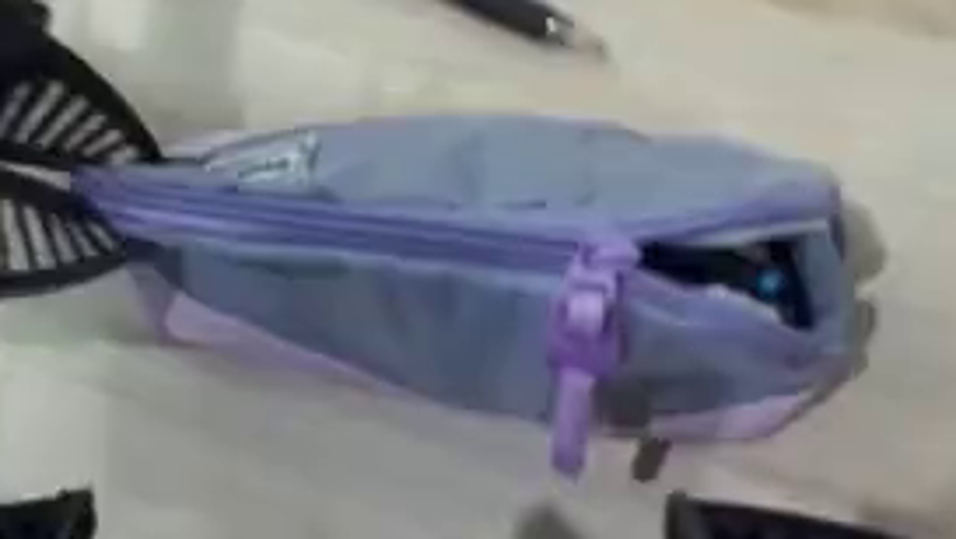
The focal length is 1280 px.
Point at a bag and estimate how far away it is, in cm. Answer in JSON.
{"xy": [418, 250], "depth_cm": 31.2}
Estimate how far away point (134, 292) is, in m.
0.443
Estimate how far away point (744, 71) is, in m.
0.381
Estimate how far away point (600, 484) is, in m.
0.386
